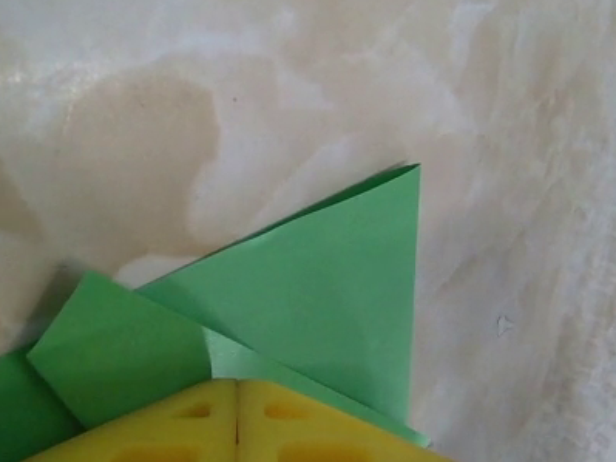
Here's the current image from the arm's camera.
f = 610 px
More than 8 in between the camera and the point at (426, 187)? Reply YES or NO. NO
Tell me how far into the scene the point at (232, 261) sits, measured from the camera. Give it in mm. 91 mm
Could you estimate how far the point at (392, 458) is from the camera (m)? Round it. 0.07 m
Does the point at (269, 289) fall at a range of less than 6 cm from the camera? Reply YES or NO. NO
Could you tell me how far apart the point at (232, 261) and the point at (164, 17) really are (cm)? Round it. 4 cm
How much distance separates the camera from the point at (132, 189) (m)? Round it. 0.07 m
